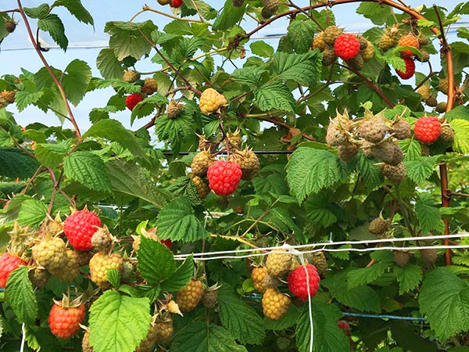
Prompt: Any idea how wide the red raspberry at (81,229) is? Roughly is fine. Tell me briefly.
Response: Close to 0.02 m.

